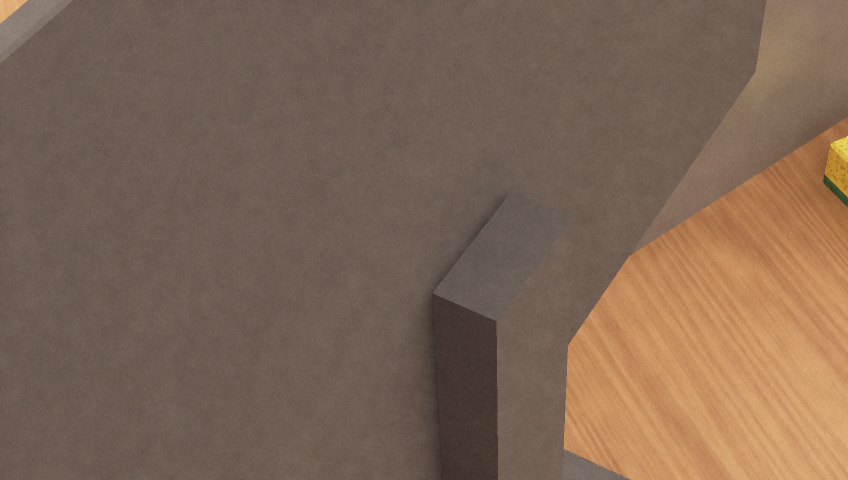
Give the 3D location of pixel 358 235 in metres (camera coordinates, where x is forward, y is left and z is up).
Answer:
(0.471, 0.019, 0.001)

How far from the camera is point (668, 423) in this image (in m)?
0.837

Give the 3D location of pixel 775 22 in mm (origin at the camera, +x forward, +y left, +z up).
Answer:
(867, -192, 119)

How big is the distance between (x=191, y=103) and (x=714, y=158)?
592mm

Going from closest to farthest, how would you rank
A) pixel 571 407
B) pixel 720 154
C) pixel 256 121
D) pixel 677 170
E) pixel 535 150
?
1. pixel 256 121
2. pixel 535 150
3. pixel 677 170
4. pixel 571 407
5. pixel 720 154

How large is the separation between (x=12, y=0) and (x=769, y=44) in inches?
20.91

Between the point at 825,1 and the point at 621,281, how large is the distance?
0.637 feet

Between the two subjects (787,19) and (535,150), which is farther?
(787,19)

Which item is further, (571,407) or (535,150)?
(571,407)

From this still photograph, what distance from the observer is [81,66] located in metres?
0.324

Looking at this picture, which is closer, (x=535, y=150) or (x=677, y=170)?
(x=535, y=150)

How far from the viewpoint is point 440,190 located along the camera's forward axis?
0.513 metres

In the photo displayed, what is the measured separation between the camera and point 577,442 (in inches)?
32.71

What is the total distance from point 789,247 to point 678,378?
0.390ft

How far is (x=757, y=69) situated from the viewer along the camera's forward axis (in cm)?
88.5

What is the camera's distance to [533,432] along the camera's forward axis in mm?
613

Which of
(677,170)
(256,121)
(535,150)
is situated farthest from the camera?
(677,170)

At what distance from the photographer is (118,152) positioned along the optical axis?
346 millimetres

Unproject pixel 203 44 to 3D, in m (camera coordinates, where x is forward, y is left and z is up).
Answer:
(0.360, 0.050, 0.044)

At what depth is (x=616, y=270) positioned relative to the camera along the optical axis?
73.2cm

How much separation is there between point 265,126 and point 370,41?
0.160ft

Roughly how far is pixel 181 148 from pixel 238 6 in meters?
0.035

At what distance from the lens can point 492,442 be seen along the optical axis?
579 mm
